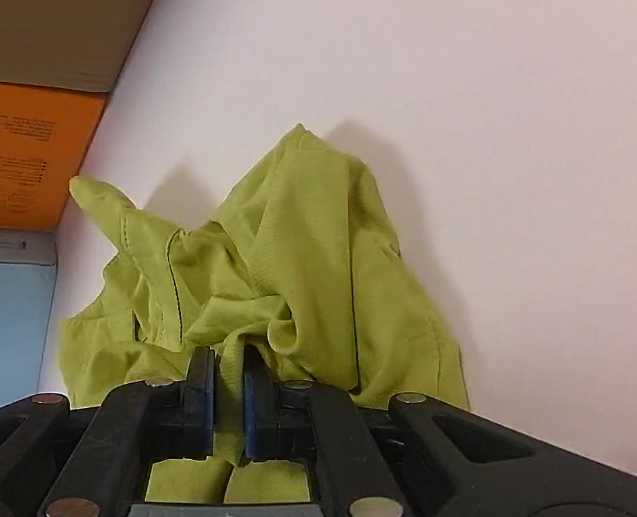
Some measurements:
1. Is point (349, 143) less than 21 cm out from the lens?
yep
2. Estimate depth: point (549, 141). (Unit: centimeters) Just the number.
10.3
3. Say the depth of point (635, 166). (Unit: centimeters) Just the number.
8.7
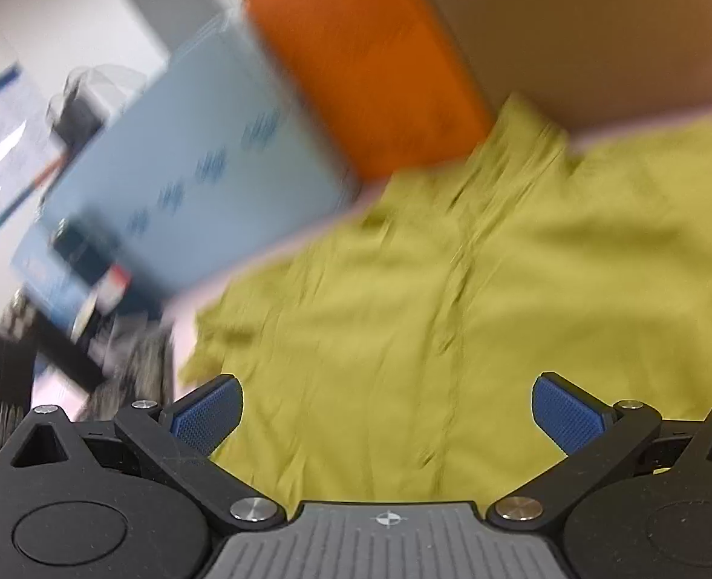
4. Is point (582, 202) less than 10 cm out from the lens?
nope
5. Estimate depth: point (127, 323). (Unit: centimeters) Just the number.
62.5
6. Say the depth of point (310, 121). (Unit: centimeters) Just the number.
48.8
